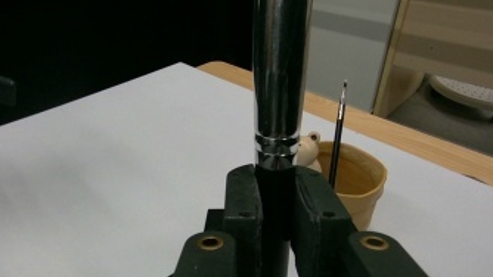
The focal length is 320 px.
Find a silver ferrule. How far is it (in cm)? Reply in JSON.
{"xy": [272, 143], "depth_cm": 7.7}
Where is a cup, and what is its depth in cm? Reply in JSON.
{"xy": [360, 170], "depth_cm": 28.8}
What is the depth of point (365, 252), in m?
0.067
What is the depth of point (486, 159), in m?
0.423
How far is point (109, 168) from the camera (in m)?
0.394
